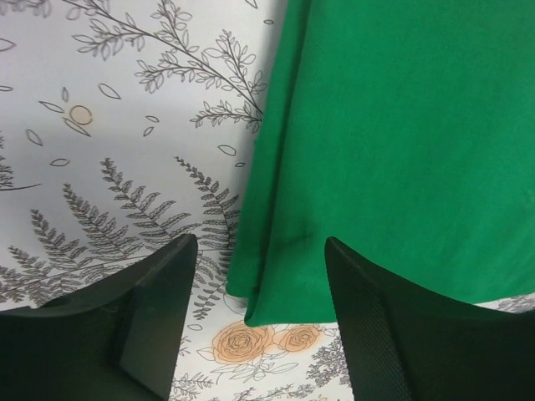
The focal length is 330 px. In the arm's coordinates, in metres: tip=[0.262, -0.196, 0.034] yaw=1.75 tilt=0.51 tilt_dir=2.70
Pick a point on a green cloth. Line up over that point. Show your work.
Green cloth: at (394, 149)
Where the gripper would land: (253, 235)
Offset right in the picture ≈ 0.067 m
Offset up in the picture ≈ 0.038 m
Picture right, in the arm's axes = (cos(yaw), sin(yaw)) = (cos(1.75), sin(1.75)) = (-0.178, 0.984)
Picture up, in the arm's axes = (-sin(yaw), cos(yaw)) = (-0.984, -0.178)
Move = offset right × picture right + offset up × picture up = 0.067 × (-0.178, 0.984) + 0.038 × (-0.984, -0.178) = (-0.049, 0.059) m
Goal = tip + move = (0.262, -0.196) + (-0.049, 0.059) = (0.213, -0.137) m
Length of the move = √((-0.049)² + 0.059²) = 0.077 m
Lined up to begin with (within 0.02 m)? 0.077 ≥ 0.02, so no
